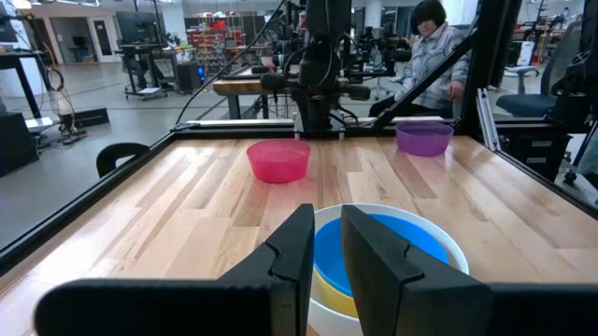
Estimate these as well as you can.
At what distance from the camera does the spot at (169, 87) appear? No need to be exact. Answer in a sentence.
Measured from the camera, the spot at (169, 87) is 462 centimeters away.

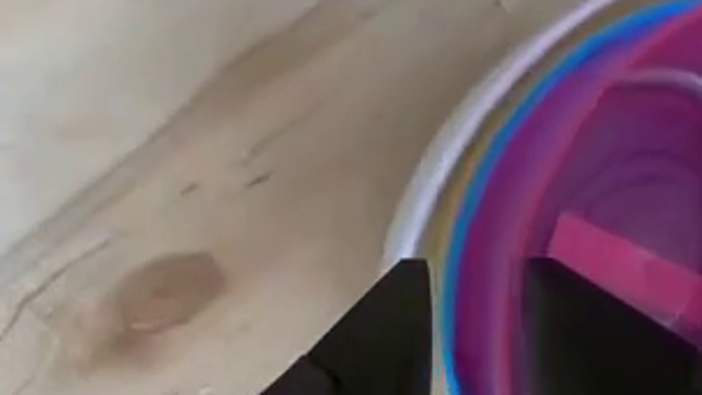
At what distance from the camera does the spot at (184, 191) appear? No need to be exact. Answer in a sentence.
Measured from the camera, the spot at (184, 191) is 18 centimeters away.

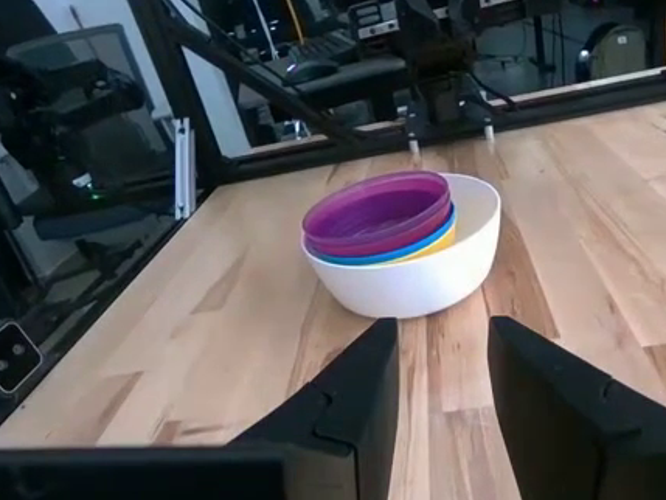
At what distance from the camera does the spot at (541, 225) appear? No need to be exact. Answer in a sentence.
Measured from the camera, the spot at (541, 225) is 43 centimeters away.

